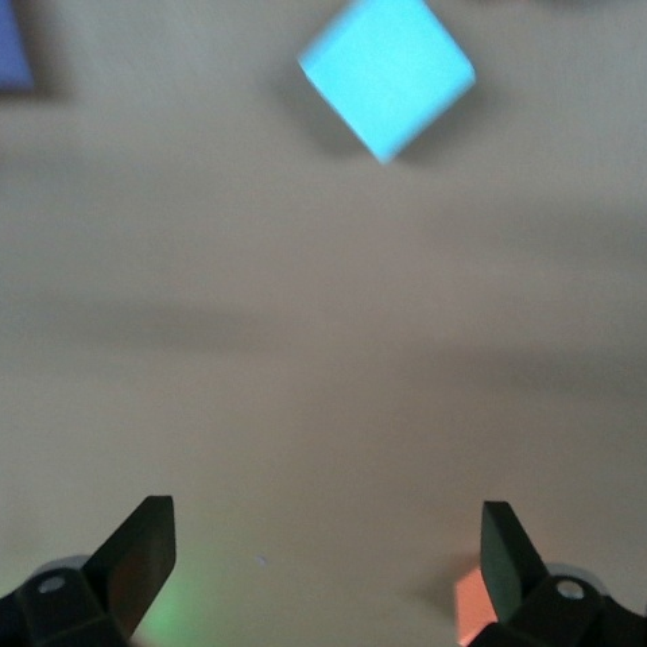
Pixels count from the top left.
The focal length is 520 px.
In a straight line, how far is the orange block at (475, 612) from the fingertips?
approx. 33.0 centimetres
